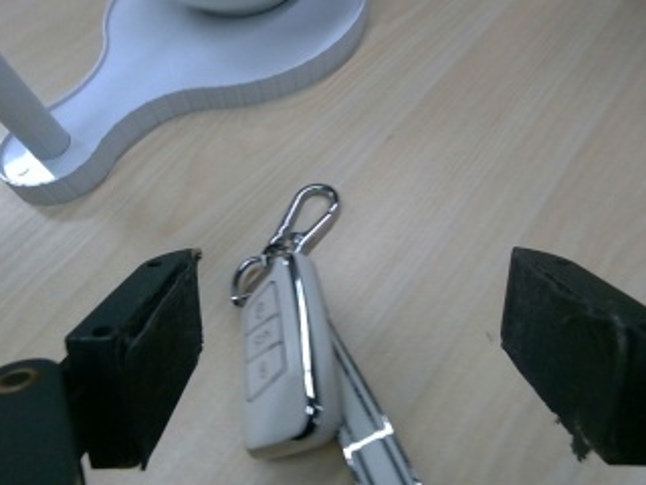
Question: The white key fob at x=293, y=405 length?
Answer: 6.7 centimeters

Question: The silver clip at x=291, y=241 or the white key fob at x=293, y=405: which one is nearer the camera?
Answer: The white key fob

